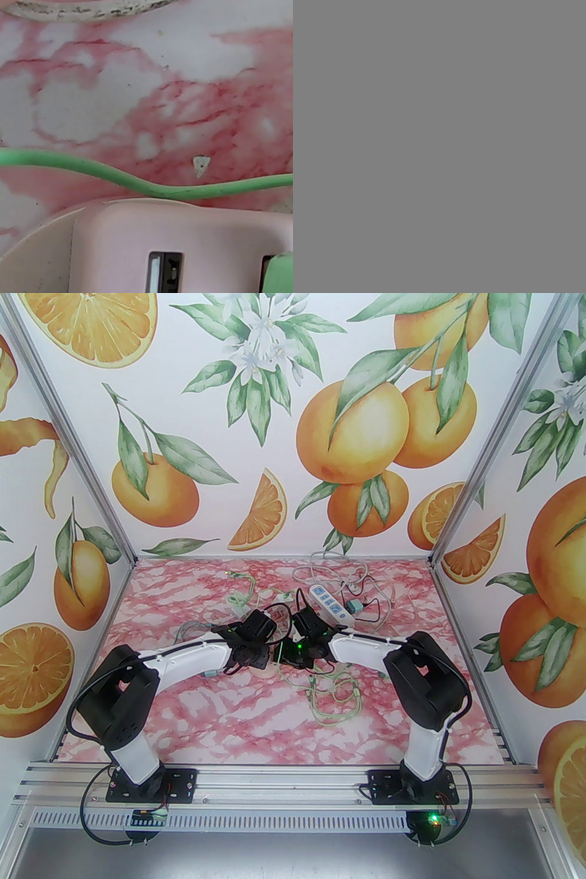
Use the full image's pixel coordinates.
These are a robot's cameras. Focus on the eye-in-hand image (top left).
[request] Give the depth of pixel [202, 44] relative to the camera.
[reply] Its depth is about 14.3 cm.
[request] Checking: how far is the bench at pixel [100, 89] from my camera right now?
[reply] It's 13.4 cm away.
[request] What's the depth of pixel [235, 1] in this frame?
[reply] It's roughly 14.9 cm from the lens.
